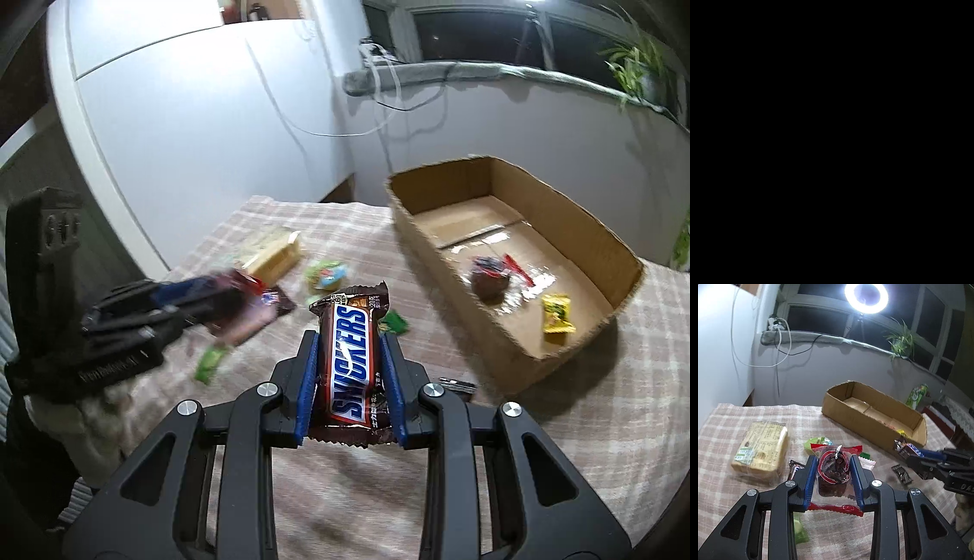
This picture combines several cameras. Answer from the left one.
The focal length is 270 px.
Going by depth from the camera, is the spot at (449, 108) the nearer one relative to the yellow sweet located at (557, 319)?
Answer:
no
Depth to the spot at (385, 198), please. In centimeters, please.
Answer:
82.2 centimeters
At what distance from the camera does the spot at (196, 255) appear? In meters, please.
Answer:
0.387 meters
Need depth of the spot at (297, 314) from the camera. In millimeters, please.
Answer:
254 millimeters
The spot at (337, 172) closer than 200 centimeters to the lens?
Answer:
yes
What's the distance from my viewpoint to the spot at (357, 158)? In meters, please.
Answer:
0.773 meters
